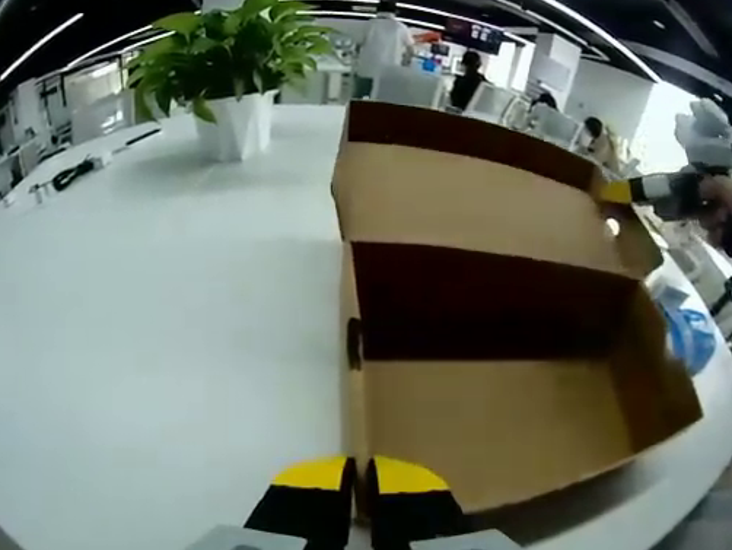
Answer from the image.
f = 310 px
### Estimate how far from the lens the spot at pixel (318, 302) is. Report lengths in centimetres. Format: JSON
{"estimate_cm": 27.5}

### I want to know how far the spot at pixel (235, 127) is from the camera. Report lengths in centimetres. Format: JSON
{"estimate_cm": 46.1}

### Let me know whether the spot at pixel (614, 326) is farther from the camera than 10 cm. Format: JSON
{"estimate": true}

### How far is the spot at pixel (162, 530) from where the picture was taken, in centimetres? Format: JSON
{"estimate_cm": 11.1}

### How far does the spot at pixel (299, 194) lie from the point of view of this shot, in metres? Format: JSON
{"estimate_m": 0.424}

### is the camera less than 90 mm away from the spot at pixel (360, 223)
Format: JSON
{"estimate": false}

